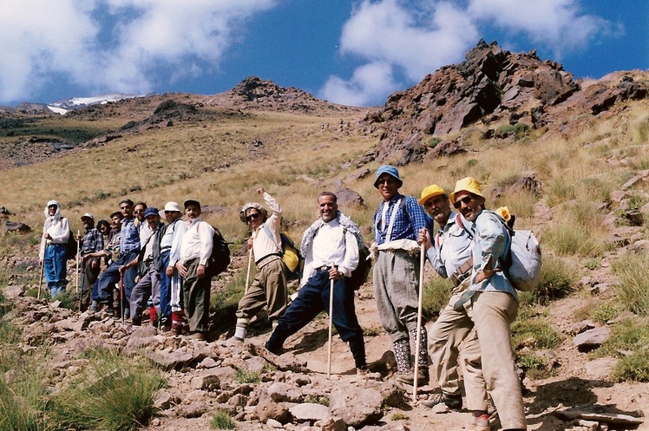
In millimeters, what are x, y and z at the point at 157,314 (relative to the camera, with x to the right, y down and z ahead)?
(-2625, 1555, 8164)

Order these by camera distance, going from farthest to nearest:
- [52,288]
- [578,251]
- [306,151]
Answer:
[306,151]
[52,288]
[578,251]

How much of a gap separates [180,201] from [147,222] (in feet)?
48.7

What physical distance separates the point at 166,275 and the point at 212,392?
365cm

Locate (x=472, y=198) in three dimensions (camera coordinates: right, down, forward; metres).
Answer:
(1.06, -0.12, 3.71)

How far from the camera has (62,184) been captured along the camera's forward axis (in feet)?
119

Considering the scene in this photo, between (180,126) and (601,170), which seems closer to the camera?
(601,170)

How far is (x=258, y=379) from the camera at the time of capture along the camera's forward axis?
461cm

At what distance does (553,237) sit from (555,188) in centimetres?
267

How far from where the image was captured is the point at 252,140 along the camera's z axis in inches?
2170

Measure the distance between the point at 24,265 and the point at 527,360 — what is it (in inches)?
514

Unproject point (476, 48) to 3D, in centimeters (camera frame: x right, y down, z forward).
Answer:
(940, -1028, 3206)

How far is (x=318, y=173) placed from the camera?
27.0 metres

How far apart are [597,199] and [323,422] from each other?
7.11 metres

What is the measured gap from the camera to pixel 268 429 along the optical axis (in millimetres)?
3596

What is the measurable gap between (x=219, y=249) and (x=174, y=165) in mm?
37492

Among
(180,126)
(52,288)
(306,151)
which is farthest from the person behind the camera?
(180,126)

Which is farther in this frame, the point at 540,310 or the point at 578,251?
the point at 578,251

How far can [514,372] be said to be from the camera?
128 inches

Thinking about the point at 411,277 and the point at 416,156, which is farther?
the point at 416,156

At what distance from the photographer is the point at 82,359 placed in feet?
15.6

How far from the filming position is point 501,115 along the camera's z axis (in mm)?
21766

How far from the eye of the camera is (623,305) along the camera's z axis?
518 cm
